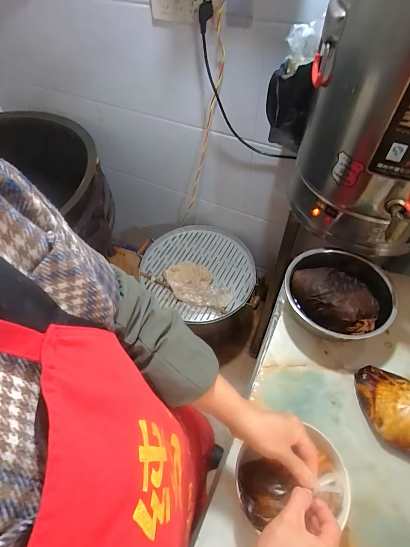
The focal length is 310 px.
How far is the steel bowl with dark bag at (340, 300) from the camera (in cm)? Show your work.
Edges: (285, 294), (394, 294)
True size ≈ 22.2 cm
Size in the image = 394 − 285 = 109 px
Depth = focal length × true size ÷ size in the image = 310 × 22.2 ÷ 109 = 63.1 cm
